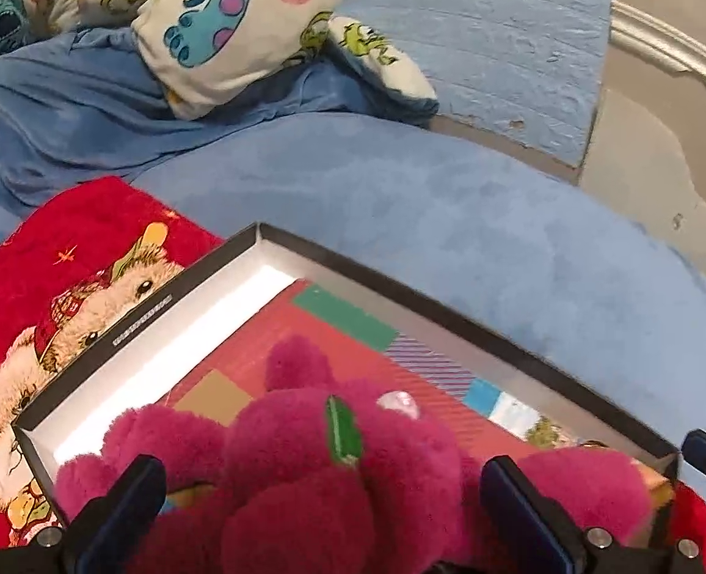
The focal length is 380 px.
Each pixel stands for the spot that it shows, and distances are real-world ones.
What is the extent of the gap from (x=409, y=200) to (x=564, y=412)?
272mm

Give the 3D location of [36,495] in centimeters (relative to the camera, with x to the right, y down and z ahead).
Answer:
(-18.2, 11.2, 13.1)

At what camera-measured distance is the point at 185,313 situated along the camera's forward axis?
0.703ft

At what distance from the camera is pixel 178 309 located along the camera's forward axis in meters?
0.213

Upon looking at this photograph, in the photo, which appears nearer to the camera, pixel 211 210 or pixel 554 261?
pixel 554 261

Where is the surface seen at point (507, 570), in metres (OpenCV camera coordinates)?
(0.051, 0.084, 0.084)

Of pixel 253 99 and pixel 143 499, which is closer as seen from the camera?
pixel 143 499

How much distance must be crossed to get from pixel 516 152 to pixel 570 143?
114mm

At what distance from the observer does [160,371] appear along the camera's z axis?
19.1cm

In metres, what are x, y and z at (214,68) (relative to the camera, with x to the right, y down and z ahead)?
(-0.204, -0.353, 0.488)

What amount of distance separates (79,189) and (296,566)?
1.616 ft

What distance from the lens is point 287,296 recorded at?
24.2cm

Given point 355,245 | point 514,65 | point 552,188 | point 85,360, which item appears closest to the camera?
point 85,360

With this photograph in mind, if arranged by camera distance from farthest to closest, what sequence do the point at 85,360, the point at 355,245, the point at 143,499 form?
the point at 355,245 > the point at 85,360 > the point at 143,499

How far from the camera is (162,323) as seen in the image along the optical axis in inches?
8.05

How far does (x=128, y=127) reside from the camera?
1.571ft

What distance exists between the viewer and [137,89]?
47.5 centimetres

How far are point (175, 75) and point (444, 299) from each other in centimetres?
52.8

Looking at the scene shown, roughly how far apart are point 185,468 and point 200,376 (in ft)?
0.303

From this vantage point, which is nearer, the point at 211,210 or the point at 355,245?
the point at 355,245

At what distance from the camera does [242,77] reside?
0.526 meters

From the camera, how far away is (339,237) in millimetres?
332

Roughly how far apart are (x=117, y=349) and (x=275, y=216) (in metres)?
0.210
